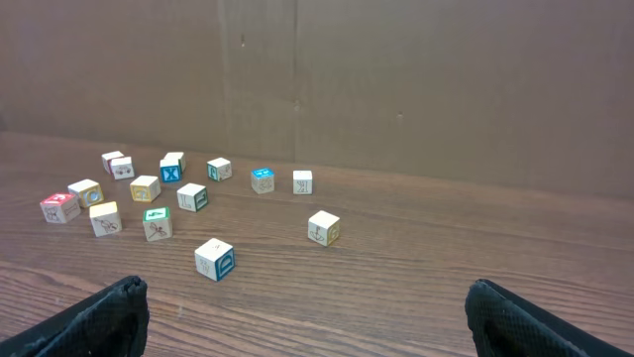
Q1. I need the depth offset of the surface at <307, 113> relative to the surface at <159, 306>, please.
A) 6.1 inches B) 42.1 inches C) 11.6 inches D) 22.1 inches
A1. C) 11.6 inches

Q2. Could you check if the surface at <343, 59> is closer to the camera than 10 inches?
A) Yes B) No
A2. B) No

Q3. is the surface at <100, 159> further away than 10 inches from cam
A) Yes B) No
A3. A) Yes

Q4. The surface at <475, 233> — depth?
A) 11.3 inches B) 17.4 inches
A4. B) 17.4 inches

